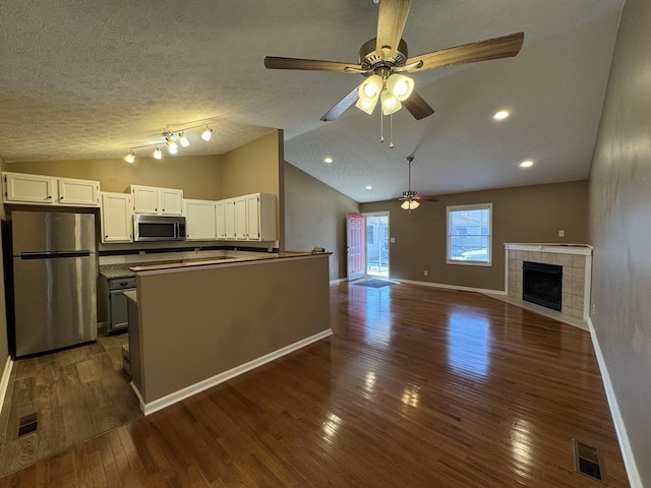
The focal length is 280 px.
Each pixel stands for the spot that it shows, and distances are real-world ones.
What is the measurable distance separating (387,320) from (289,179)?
404 centimetres

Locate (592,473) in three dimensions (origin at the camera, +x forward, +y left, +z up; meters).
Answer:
(1.68, -1.63, -1.40)

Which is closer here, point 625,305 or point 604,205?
point 625,305

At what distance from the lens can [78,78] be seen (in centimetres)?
204

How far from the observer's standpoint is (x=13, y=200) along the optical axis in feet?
10.6

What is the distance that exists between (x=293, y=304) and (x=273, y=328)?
397 millimetres

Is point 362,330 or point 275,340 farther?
point 362,330

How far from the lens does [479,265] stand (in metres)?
6.90

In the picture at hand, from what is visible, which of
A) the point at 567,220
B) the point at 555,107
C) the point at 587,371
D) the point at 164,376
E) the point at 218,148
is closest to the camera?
the point at 164,376

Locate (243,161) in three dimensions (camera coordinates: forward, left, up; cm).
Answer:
(481, 142, 144)

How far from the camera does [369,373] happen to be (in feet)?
9.47

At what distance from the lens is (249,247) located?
499 cm

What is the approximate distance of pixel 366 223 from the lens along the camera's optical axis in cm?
909

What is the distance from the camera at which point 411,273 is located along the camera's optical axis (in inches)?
320

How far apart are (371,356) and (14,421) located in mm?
3214

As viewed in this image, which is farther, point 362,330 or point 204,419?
point 362,330

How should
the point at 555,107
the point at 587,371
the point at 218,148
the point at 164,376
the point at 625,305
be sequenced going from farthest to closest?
1. the point at 218,148
2. the point at 555,107
3. the point at 587,371
4. the point at 164,376
5. the point at 625,305

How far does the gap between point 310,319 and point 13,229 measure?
356 centimetres

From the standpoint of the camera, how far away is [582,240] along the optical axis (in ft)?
18.8

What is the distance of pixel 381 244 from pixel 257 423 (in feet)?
28.1

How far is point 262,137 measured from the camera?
436cm

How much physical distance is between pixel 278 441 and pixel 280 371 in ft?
3.26

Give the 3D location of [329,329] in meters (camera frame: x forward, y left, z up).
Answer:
(3.98, -0.05, -1.24)
